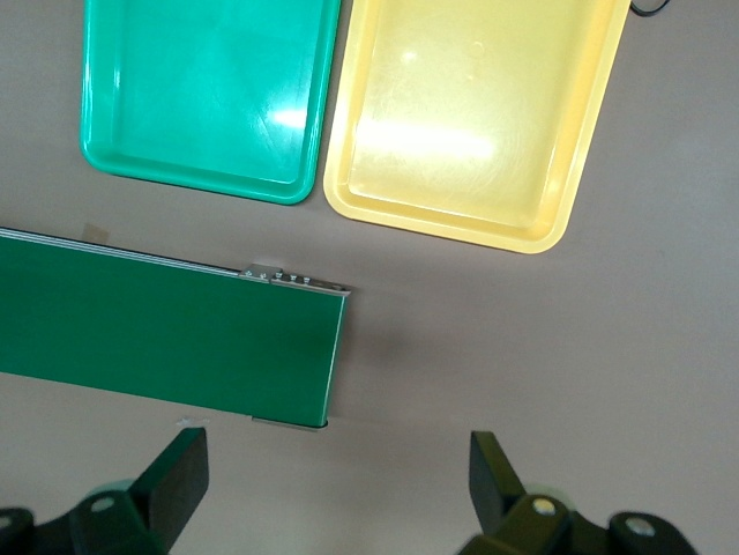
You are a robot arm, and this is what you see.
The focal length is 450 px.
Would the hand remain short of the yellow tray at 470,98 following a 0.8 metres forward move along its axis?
No.
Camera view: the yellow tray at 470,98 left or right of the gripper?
Right, no doubt.
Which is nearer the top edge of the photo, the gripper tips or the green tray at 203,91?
The green tray at 203,91 is closer to the top edge than the gripper tips.
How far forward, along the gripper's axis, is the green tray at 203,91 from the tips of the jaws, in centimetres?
34.6 centimetres more.
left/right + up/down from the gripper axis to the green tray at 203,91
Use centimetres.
Move 16.9 centimetres to the left and 22.4 centimetres up.
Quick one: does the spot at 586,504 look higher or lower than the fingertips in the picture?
The spot at 586,504 is lower in the picture.
